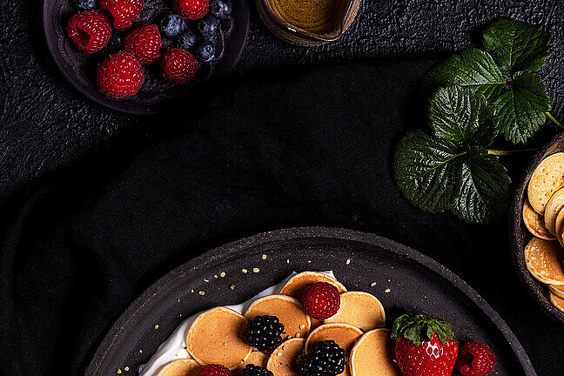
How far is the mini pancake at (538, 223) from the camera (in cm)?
87.2
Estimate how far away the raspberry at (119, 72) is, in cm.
87.1
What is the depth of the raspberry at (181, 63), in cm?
88.0
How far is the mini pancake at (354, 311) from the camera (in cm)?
88.1
